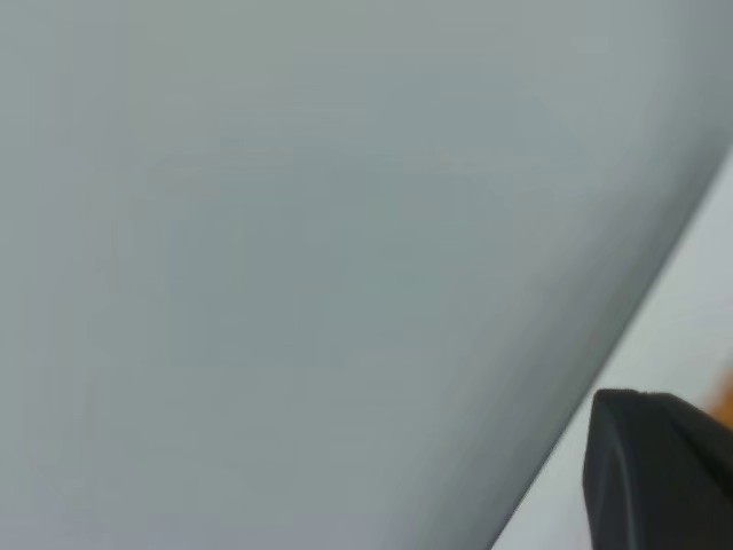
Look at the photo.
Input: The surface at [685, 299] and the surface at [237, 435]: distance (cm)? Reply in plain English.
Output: ~44cm
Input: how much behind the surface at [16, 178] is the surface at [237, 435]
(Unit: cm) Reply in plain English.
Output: Around 7cm, I think.
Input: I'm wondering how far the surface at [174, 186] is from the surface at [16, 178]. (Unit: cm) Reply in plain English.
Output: It's about 10cm.
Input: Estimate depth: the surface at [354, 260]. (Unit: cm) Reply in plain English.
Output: Approximately 60cm.
